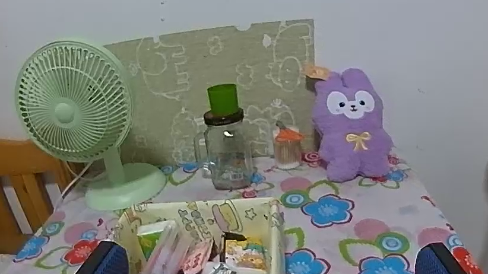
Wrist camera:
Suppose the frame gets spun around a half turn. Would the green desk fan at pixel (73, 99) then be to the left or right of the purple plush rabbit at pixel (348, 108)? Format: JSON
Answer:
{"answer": "right"}
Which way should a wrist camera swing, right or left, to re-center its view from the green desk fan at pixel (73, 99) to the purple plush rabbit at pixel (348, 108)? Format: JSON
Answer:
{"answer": "right"}
